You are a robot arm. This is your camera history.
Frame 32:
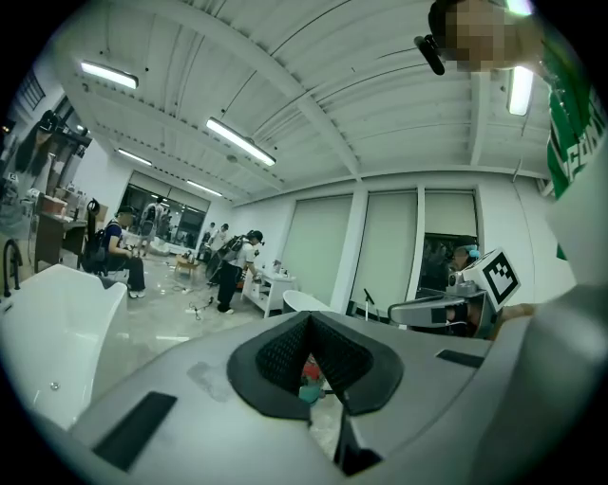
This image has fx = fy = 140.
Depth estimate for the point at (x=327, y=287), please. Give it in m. 2.39 m.
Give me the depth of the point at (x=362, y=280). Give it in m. 2.05 m.
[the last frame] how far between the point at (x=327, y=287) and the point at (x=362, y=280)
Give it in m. 0.63 m.
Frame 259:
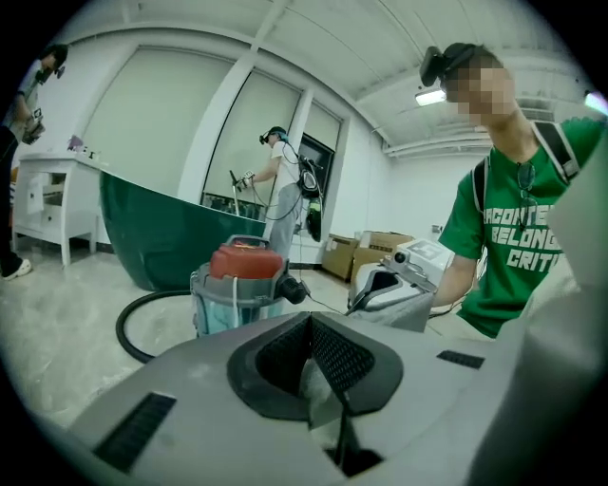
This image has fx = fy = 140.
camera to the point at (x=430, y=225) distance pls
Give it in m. 2.07 m.
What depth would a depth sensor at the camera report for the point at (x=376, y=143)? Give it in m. 2.37 m.
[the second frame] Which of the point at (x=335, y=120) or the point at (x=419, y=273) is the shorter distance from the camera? The point at (x=419, y=273).
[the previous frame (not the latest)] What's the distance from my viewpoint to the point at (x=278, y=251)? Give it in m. 3.21 m.
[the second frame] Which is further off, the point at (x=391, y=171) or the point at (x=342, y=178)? The point at (x=391, y=171).
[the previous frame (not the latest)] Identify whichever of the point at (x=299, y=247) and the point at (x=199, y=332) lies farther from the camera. The point at (x=299, y=247).
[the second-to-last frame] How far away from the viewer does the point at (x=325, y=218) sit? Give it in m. 2.82 m.
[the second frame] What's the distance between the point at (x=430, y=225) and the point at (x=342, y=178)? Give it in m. 1.76 m.
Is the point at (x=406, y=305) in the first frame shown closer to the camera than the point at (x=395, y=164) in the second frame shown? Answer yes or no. Yes.
